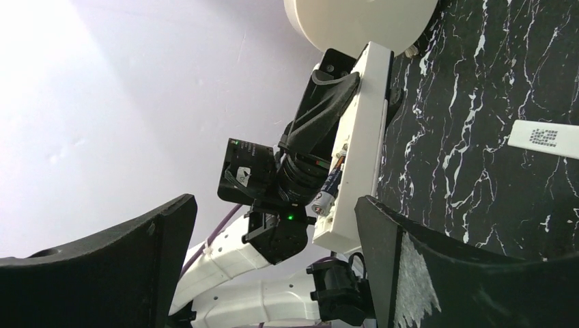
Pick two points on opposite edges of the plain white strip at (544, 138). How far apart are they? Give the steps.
Physical size ≈ 2.9 cm
Edge pixels: (542, 151), (548, 122)
Apparent size = √((548 - 542)² + (151 - 122)²) = 30 px
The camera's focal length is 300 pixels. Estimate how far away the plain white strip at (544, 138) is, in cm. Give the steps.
Depth = focal length · physical size / apparent size = 300 · 2.9 / 30 = 29.0 cm
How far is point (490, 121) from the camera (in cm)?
35.9
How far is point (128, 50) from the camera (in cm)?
68.5
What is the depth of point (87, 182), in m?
0.699
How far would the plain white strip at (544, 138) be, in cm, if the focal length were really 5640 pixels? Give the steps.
Depth = focal length · physical size / apparent size = 5640 · 2.9 / 30 = 545.2 cm
